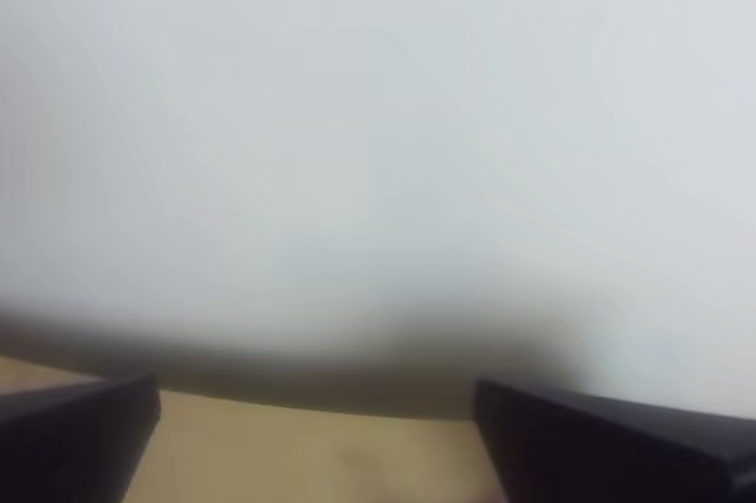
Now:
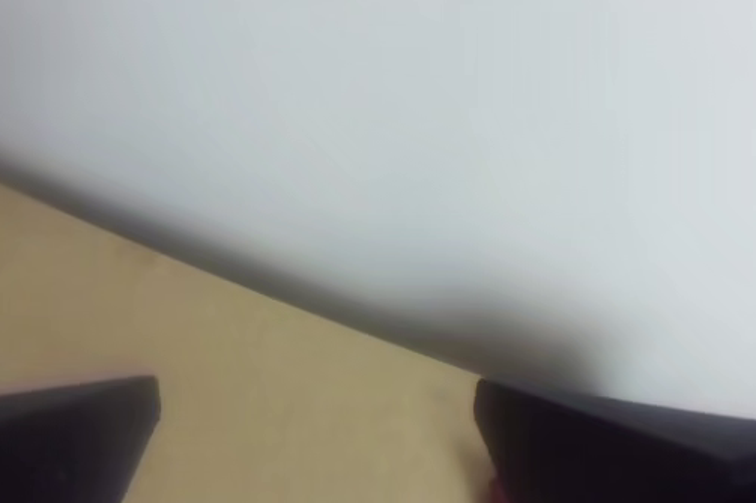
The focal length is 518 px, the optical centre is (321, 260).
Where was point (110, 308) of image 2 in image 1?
hidden
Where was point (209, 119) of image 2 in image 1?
[57, 208]
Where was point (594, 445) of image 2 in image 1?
on the gripper
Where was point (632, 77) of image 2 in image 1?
[487, 11]
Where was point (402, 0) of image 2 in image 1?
[189, 18]
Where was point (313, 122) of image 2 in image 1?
[150, 182]
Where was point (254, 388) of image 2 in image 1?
[139, 496]
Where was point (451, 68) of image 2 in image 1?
[268, 75]
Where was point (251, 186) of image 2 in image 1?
[121, 266]
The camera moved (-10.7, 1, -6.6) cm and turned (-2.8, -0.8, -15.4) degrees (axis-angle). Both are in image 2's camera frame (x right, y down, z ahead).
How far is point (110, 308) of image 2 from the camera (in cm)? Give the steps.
Match in image 1: hidden, so can't triangulate
Depth: about 41.4 cm
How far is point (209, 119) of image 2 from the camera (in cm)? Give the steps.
Match in image 1: (57, 208)
Lens distortion: too large to triangulate
Depth: about 51.7 cm
